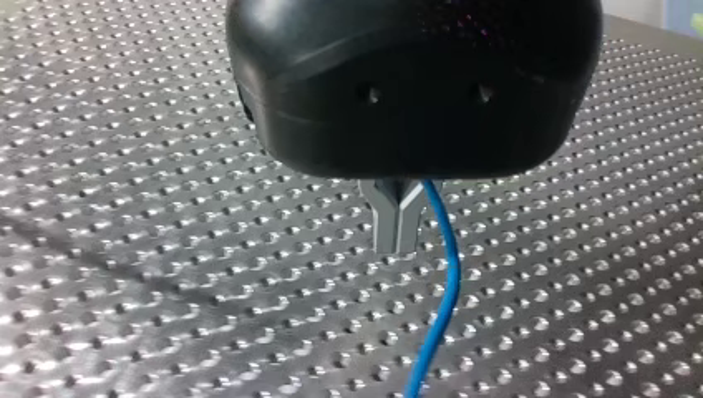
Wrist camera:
- depth from camera for the spot at x=622, y=113
I need it in centimetres. No need to be exact.
- 46 cm
- depth from camera for the spot at x=393, y=90
I need it in centimetres. No need to be exact.
- 8 cm
- depth from camera for the spot at x=412, y=105
I need it in centimetres. No need to be exact.
- 8 cm
- depth from camera for the spot at x=649, y=126
I need it in centimetres. No need to be exact.
- 45 cm
- depth from camera for the spot at x=531, y=344
I need it in centimetres. No need to be exact.
- 28 cm
